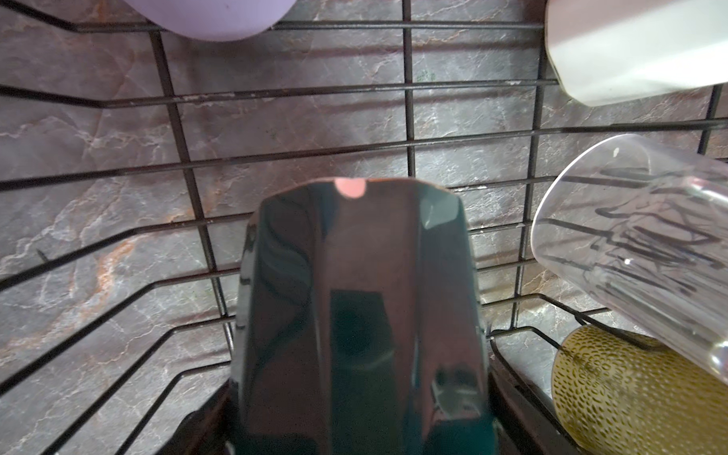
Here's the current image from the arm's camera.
[request] What's the camera's distance to the spot at (x=654, y=323)? Round it.
[reply] About 12 cm
[request] Estimate the camera's range to the spot at (x=638, y=386). Round it.
[reply] About 13 cm
[request] Is distance camera to the spot at (x=520, y=167) smaller than 30 cm?
[reply] Yes
[request] Estimate the distance from the camera to the spot at (x=616, y=380). Round it.
[reply] About 14 cm
[request] If you stretched a string from the spot at (x=486, y=100) straight to the spot at (x=510, y=219), how long would it be? Round it.
[reply] About 8 cm
[request] Compute the depth of the spot at (x=510, y=219) in camera coordinates. Round it.
[reply] About 20 cm
